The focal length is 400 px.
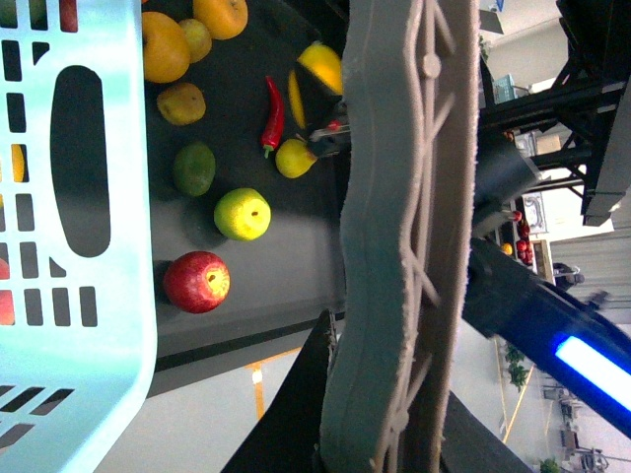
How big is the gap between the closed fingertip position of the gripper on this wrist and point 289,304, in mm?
619

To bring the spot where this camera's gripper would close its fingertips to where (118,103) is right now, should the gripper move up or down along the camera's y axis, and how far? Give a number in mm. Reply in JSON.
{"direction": "up", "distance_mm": 96}

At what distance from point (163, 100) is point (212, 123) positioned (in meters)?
0.093

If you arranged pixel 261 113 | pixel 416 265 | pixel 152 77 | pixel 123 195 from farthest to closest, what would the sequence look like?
pixel 261 113, pixel 152 77, pixel 123 195, pixel 416 265

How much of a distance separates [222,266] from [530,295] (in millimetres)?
357

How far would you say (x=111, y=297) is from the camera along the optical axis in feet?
0.734

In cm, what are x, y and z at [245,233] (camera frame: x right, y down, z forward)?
(-10.0, -1.1, 57.0)

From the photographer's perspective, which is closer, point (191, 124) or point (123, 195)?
point (123, 195)

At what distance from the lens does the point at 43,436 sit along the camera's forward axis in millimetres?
179

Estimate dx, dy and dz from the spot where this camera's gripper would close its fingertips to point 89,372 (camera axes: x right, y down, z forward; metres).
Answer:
(-0.135, 0.053, 0.116)

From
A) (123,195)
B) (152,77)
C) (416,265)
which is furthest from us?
(152,77)

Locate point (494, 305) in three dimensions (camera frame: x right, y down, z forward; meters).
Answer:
(0.133, 0.049, 0.291)

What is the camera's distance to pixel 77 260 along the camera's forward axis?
22.6 cm

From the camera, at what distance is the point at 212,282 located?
490mm

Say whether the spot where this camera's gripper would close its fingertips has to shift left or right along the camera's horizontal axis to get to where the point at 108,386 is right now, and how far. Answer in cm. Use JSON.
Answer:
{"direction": "left", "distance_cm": 11.9}

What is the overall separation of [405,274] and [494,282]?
260 mm

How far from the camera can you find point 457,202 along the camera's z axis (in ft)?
0.215

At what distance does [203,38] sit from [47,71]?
15.20 inches

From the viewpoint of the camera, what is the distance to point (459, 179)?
6.5cm

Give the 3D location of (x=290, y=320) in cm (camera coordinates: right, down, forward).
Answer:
(-4.4, 14.4, 70.7)

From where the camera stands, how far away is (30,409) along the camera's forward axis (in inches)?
7.81

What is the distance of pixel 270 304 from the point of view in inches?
26.32

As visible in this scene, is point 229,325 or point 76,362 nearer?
point 76,362

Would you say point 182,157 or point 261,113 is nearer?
point 182,157

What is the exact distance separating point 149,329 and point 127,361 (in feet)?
0.066

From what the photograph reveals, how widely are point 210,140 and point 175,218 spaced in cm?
14.3

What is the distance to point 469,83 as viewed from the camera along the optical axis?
0.065 m
